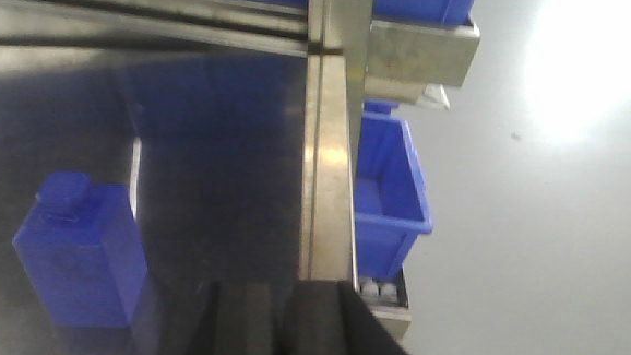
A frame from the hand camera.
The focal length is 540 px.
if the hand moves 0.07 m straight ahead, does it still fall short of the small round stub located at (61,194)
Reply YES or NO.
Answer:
YES
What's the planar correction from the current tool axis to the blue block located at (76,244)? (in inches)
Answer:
3.8 in to the left, 2.2 in down
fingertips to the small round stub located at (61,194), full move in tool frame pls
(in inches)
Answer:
4.2 in to the left, 1.4 in down, 5.7 in forward
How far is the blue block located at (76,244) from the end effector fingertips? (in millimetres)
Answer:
about 172 mm
